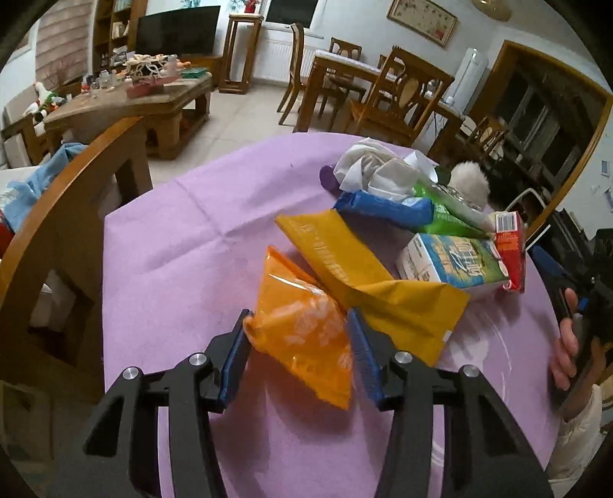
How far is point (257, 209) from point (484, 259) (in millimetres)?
193

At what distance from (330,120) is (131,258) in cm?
252.4

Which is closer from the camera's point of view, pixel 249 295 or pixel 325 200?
pixel 249 295

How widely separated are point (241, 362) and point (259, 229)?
0.102 m

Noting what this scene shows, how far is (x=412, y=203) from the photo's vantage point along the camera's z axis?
0.545ft

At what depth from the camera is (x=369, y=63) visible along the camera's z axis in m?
2.294

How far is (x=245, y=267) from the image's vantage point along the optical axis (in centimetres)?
14.5

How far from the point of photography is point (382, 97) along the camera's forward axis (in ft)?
6.500

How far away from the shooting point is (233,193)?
0.179 m

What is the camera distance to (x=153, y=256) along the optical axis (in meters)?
0.129

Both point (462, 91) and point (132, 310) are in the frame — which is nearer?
point (132, 310)

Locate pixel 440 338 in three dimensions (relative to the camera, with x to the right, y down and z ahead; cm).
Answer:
(8.3, 4.8, 11.7)

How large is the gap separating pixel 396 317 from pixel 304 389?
0.205ft

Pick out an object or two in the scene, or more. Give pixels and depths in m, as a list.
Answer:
- purple cloth (183, 237): 0.144 m
- yellow wrapper (356, 275): 0.132 m
- orange snack bag (302, 333): 0.100 m

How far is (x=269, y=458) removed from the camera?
0.083m

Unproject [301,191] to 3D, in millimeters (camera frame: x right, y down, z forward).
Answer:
(0, -58, 202)

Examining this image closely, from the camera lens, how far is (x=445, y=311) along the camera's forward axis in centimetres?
12.0

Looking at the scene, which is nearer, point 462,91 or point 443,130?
point 443,130
